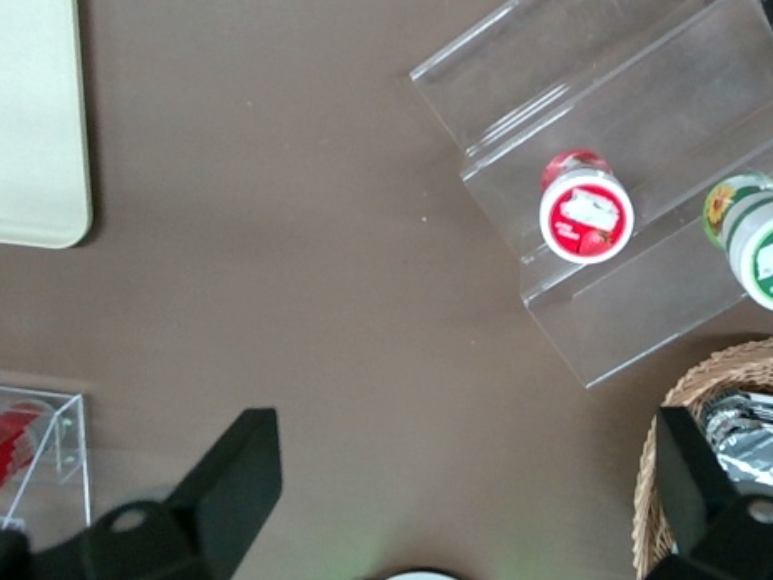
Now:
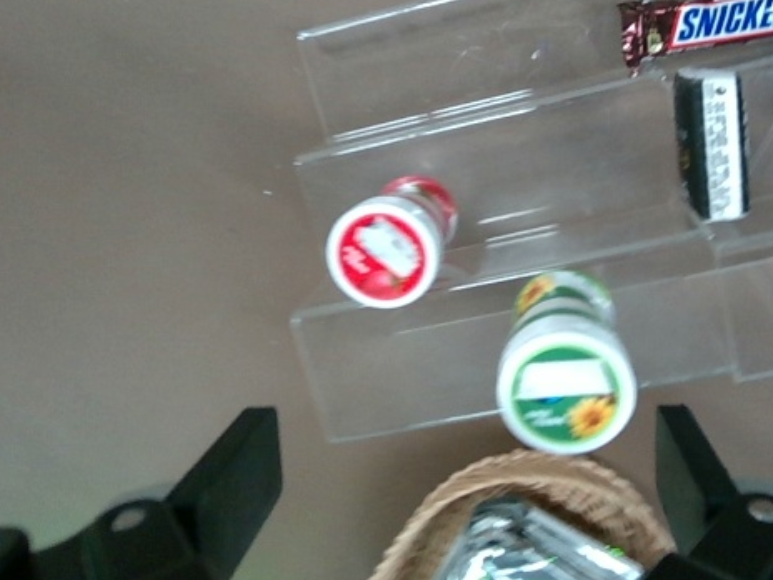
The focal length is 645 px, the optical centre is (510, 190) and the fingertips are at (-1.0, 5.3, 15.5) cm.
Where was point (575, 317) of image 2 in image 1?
out of view
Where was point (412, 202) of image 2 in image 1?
[590, 169]
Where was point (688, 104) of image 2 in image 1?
out of view
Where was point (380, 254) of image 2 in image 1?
[586, 218]
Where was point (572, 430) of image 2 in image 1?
out of view
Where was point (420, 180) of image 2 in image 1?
[573, 154]
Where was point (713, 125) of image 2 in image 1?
out of view
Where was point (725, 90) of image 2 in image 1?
out of view
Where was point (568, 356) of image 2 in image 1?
out of view
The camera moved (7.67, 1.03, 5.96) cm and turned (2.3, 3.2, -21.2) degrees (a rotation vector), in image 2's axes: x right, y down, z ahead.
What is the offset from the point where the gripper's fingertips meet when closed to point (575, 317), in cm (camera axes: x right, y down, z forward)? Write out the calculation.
Match in image 1: out of view, so can't triangulate
Depth by eye: about 27.5 cm
Right of the camera = (x - centre x) * depth / focal length = (575 - 510) * 27.5 / 645 = 2.8 cm
Down from the camera = (y - centre y) * depth / focal length = (317 - 190) * 27.5 / 645 = 5.4 cm
Offset = (right, down, depth) - fingertips = (2.8, 5.4, 27.5) - (-1.0, 5.3, 15.5) = (3.8, 0.1, 12.0) cm
Between the fingers? no
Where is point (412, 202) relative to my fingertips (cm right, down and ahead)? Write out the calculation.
Match in image 1: (590, 169)
Lens distortion: small
With the camera's turn undone = (590, 169) rotated by (-2.3, -3.2, 21.2) degrees = (552, 218)
Shift in x = 552 - 412 = 140 px
Pixels from centre = 552 - 510 = 42 px
Depth = (focal length * move right - pixels from centre * move ahead) / shift = (645 * 7.67 - 42 * 5.96) / 140 = (4947.15 - 250.32) / 140 = 4696.83 / 140 = 33.5 cm
Right of the camera = (x - centre x) * depth / focal length = (412 - 510) * 33.5 / 645 = -5.1 cm
Down from the camera = (y - centre y) * depth / focal length = (202 - 190) * 33.5 / 645 = 0.6 cm
Offset = (right, down, depth) - fingertips = (-5.1, 0.6, 33.5) - (-1.0, 5.3, 15.5) = (-4.1, -4.7, 18.0) cm
Between the fingers? no
